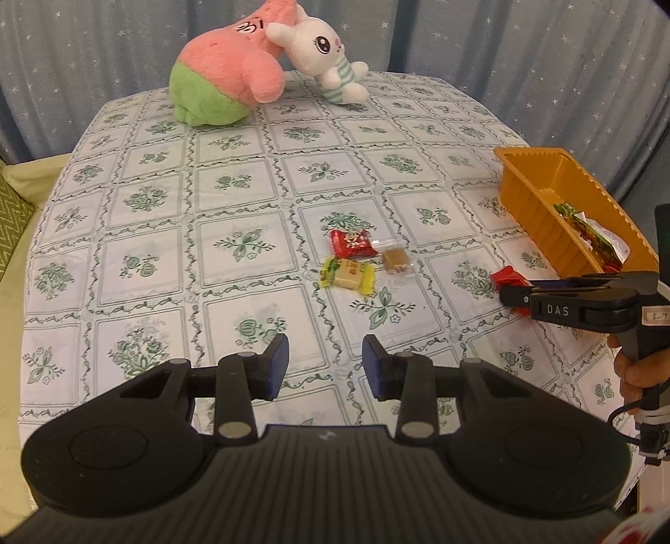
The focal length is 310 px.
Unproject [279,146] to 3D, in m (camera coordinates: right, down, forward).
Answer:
(-0.060, -0.150, 0.372)

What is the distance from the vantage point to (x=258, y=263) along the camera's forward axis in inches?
10.47

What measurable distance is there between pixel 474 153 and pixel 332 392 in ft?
1.334

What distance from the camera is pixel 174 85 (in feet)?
1.099

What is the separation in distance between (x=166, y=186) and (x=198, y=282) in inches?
5.55

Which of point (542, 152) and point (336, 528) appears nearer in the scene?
point (336, 528)

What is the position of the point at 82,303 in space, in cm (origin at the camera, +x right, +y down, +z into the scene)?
(-22.0, 3.5, 21.7)

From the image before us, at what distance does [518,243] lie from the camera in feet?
1.045

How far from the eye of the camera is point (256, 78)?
1.052 ft

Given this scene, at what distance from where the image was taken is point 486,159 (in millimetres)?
419

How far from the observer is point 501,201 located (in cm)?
36.0

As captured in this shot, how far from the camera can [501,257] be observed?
30.1 centimetres

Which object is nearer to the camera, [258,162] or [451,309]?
[451,309]

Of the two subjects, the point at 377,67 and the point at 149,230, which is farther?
the point at 377,67

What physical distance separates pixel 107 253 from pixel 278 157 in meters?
0.222

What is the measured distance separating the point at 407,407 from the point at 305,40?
1.487 ft

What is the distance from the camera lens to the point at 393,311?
0.253 meters

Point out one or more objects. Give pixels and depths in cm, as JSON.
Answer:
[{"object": "floral tablecloth", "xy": [235, 209], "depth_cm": 30.1}, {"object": "tray", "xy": [528, 197], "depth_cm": 30.2}, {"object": "white rabbit plush", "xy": [323, 55], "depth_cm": 37.4}, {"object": "red packet", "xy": [505, 277], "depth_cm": 26.5}]
